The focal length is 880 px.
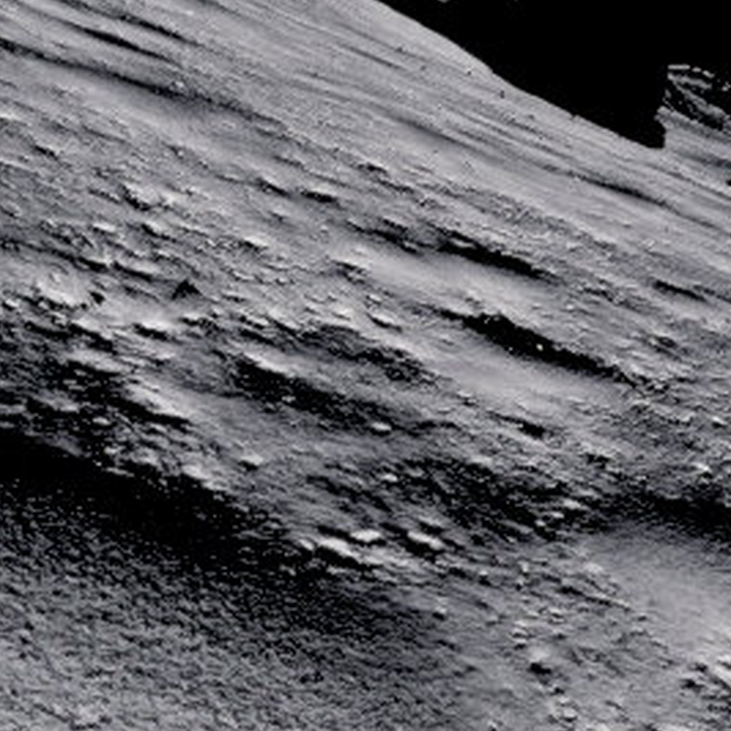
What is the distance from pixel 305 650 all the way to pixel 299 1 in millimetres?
14900

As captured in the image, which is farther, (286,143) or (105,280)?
(286,143)

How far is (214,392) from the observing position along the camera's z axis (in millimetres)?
2321

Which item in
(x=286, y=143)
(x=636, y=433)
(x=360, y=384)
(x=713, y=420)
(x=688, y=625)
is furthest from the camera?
(x=286, y=143)

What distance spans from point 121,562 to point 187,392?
2.25 feet

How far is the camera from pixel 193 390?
2304mm

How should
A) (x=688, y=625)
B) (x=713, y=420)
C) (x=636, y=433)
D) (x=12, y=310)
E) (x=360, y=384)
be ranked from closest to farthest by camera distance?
(x=688, y=625) → (x=12, y=310) → (x=360, y=384) → (x=636, y=433) → (x=713, y=420)

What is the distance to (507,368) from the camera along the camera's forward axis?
3038mm

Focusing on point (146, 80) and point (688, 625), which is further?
point (146, 80)

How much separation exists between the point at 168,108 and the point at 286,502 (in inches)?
139

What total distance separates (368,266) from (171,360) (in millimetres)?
1337

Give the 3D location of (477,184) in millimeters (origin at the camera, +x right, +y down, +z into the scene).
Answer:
(782, -1183, 5839)

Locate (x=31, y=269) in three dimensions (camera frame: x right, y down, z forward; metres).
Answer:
(-0.88, -0.25, 2.68)

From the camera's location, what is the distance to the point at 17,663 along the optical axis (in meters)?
1.40

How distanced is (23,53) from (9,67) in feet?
1.32

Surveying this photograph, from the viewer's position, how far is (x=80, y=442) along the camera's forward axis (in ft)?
6.47

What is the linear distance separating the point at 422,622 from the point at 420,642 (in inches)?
2.2

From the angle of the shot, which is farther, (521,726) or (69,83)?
(69,83)

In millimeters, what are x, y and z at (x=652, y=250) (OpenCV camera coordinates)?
(1975, -780, 5750)

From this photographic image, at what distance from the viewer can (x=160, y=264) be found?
9.84ft

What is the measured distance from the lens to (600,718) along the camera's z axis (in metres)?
1.56

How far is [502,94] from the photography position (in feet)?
41.6

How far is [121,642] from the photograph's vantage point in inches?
58.4
